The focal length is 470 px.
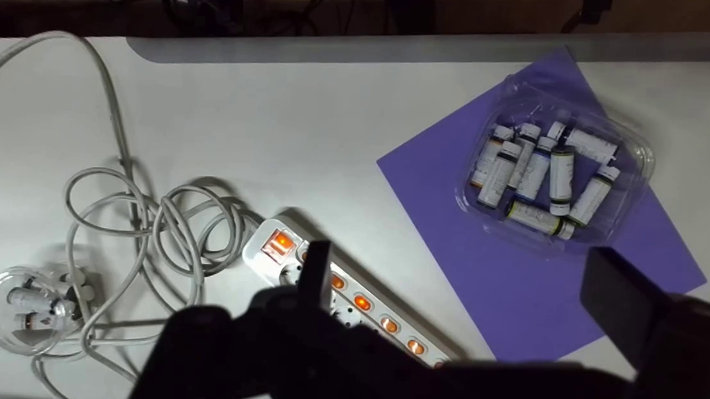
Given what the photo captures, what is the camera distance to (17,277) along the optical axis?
0.637 metres

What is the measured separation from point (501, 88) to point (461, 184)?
0.124 meters

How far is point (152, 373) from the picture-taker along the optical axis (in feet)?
0.297

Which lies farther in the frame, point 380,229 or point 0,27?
point 0,27

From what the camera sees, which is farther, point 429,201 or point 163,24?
point 163,24

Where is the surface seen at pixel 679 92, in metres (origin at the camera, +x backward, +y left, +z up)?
(-0.530, -0.373, 0.123)

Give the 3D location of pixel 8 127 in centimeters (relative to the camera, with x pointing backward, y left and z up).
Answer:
(-67.9, 48.4, 10.0)

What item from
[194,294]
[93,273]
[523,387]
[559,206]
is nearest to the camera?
[523,387]

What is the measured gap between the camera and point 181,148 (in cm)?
63.8

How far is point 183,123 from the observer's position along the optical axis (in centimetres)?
63.5

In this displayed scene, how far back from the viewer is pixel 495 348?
588mm

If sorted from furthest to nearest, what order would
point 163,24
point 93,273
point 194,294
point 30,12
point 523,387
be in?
point 30,12, point 163,24, point 93,273, point 194,294, point 523,387

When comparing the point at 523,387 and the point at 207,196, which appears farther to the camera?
the point at 207,196

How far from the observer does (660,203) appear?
543 millimetres

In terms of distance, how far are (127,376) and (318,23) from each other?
104.8 centimetres

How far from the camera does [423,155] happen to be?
0.584 meters

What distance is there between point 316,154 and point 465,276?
0.804 feet

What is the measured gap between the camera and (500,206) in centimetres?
56.6

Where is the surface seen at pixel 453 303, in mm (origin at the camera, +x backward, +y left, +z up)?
(-593, -125, -133)

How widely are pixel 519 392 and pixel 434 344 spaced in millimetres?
505

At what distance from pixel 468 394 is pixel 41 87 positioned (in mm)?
763

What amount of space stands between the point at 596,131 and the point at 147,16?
141.5 cm

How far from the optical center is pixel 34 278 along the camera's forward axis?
2.087 feet
